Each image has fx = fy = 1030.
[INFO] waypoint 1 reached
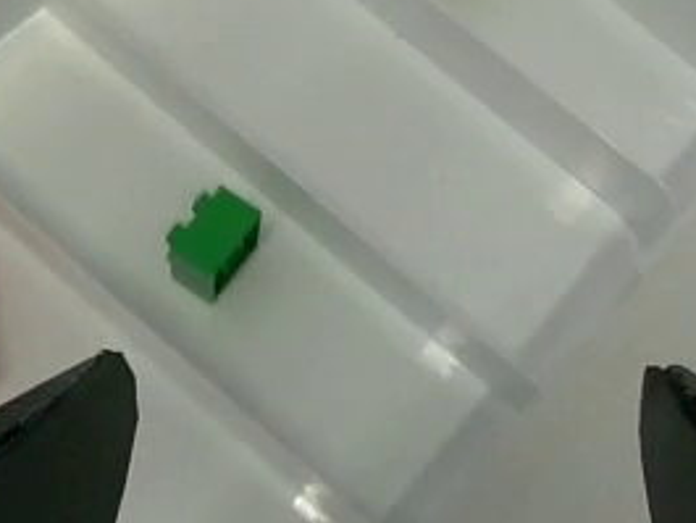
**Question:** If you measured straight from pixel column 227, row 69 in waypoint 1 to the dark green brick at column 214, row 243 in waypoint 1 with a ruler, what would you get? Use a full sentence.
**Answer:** distance from pixel column 227, row 69 in waypoint 1 to the dark green brick at column 214, row 243 in waypoint 1 is roughly 0.100 m

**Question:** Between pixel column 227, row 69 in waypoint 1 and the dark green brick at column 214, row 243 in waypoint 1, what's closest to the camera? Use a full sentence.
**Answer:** The nearer to the camera, of pixel column 227, row 69 in waypoint 1 and the dark green brick at column 214, row 243 in waypoint 1, is the dark green brick at column 214, row 243 in waypoint 1.

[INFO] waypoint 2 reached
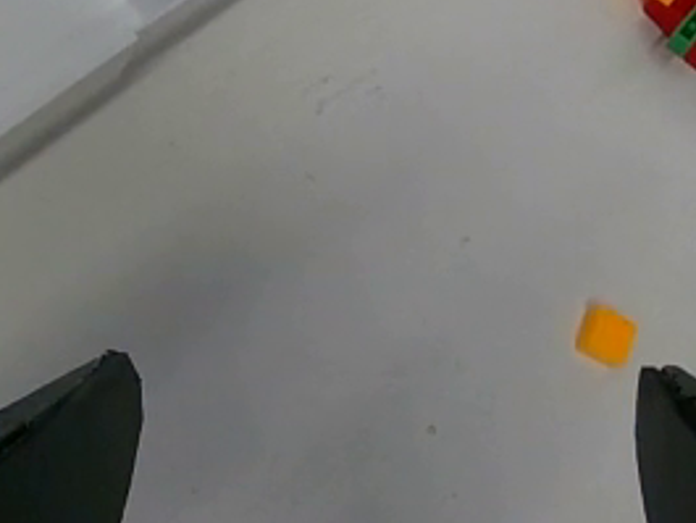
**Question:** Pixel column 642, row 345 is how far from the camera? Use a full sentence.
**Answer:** The estimated depth of pixel column 642, row 345 from the camera is 0.370 m.

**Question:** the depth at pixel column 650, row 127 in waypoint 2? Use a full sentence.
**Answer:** The range from the camera to pixel column 650, row 127 in waypoint 2 is 0.385 m.

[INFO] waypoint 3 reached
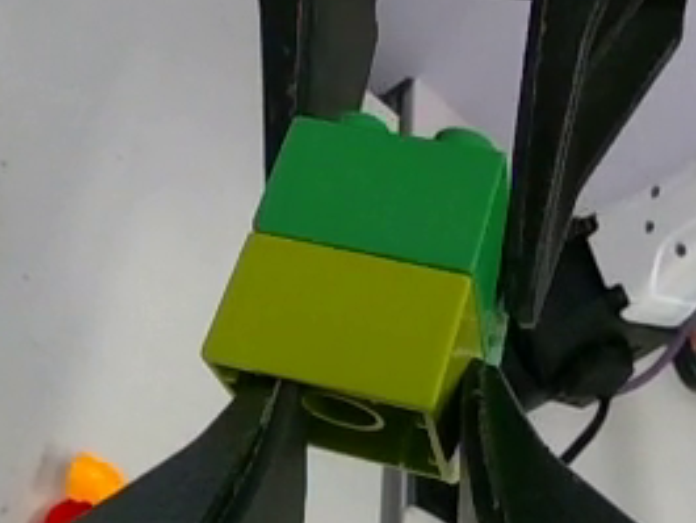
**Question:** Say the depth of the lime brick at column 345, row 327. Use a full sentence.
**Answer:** The camera is separated from the lime brick at column 345, row 327 by 0.131 m.

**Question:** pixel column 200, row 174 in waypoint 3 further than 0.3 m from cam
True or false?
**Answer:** True

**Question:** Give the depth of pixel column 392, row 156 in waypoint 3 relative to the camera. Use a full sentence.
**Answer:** The picture puts pixel column 392, row 156 in waypoint 3 at a depth of 0.142 m.

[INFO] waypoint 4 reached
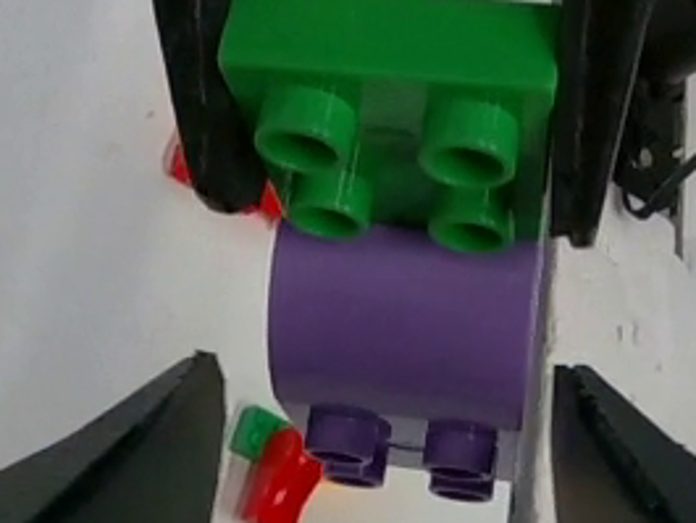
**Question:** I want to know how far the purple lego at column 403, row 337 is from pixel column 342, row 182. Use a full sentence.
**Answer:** In the real scene, the purple lego at column 403, row 337 and pixel column 342, row 182 are separated by 0.020 m, point to point.

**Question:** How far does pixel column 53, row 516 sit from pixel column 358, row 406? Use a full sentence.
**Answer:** As the crow flies, pixel column 358, row 406 to pixel column 53, row 516 is 0.040 m.

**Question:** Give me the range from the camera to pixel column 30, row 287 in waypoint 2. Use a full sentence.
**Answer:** Looking through the camera, pixel column 30, row 287 in waypoint 2 is about 0.297 m away.

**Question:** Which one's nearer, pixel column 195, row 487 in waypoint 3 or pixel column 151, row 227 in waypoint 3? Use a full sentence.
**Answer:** Between pixel column 195, row 487 in waypoint 3 and pixel column 151, row 227 in waypoint 3, the one closer to the camera is pixel column 195, row 487 in waypoint 3.

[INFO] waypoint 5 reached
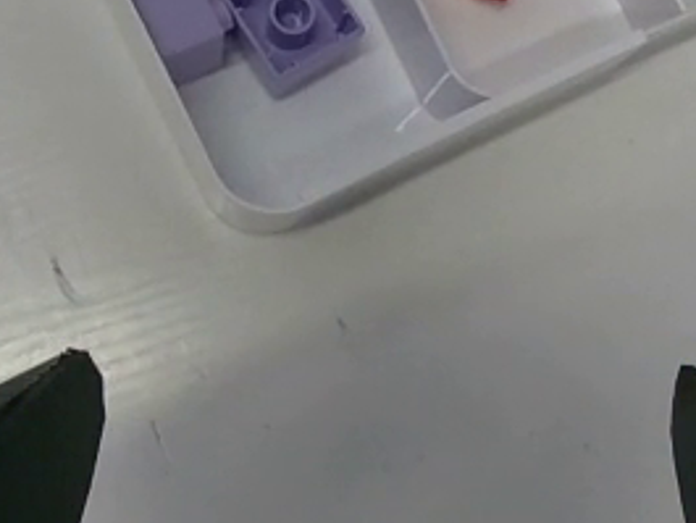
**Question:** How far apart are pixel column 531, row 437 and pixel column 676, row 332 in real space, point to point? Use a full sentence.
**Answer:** distance from pixel column 531, row 437 to pixel column 676, row 332 is roughly 0.062 m

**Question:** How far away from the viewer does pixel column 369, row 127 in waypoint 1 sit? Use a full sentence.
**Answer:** Measured from the camera, pixel column 369, row 127 in waypoint 1 is 0.444 m away.

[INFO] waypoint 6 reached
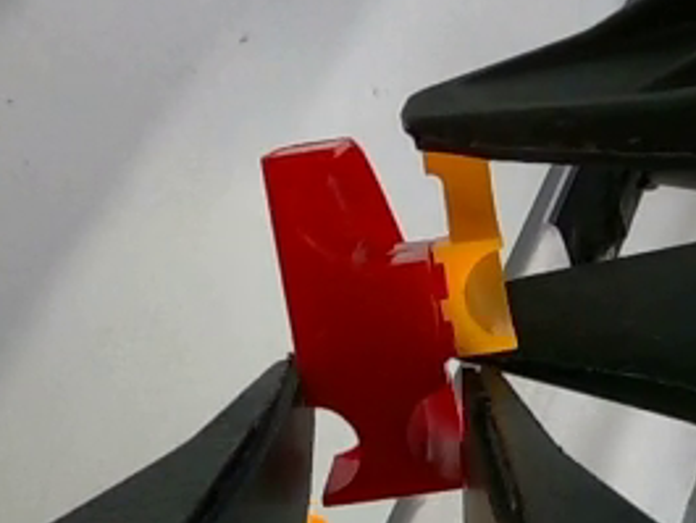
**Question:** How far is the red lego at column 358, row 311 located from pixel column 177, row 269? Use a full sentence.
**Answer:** The distance of the red lego at column 358, row 311 from pixel column 177, row 269 is about 0.140 m.

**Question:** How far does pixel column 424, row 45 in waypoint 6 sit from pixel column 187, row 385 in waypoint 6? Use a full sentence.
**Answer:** The segment joining pixel column 187, row 385 in waypoint 6 and pixel column 424, row 45 in waypoint 6 has a length of 0.145 m.

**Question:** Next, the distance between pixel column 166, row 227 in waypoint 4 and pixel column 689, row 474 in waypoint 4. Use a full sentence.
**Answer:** Between pixel column 166, row 227 in waypoint 4 and pixel column 689, row 474 in waypoint 4, the distance is 0.292 m.

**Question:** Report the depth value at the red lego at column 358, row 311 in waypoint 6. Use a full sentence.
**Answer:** The camera sees the red lego at column 358, row 311 in waypoint 6 at a depth of 0.134 m.

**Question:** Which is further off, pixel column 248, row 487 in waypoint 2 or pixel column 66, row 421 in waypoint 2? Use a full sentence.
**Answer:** Comparing pixel column 248, row 487 in waypoint 2 with pixel column 66, row 421 in waypoint 2, the object at greater depth is pixel column 248, row 487 in waypoint 2.

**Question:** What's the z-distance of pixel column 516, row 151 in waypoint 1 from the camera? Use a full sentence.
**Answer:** From where the picture was taken, pixel column 516, row 151 in waypoint 1 is about 0.450 m away.

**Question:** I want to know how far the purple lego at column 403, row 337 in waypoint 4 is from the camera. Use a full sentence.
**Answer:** Relative to the camera, the purple lego at column 403, row 337 in waypoint 4 sits at a depth of 0.110 m.

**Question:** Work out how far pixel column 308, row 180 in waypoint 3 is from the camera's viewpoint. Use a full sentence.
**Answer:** From where the picture was taken, pixel column 308, row 180 in waypoint 3 is about 0.143 m away.

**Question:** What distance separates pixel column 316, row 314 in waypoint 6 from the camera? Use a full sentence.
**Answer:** The camera is separated from pixel column 316, row 314 in waypoint 6 by 0.134 m.

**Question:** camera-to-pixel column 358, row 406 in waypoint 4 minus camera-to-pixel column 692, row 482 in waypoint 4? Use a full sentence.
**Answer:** How much farther pixel column 358, row 406 in waypoint 4 is than pixel column 692, row 482 in waypoint 4 from the camera: 0.023 m.

